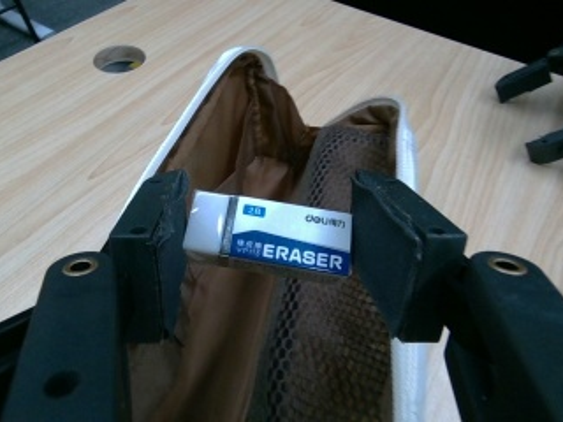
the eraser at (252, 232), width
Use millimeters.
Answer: 19 millimeters
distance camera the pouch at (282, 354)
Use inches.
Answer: 5.8 inches
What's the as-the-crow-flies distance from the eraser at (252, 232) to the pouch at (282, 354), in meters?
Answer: 0.067 meters
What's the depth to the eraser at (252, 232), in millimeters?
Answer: 104 millimeters
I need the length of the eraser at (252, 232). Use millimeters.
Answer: 44 millimeters
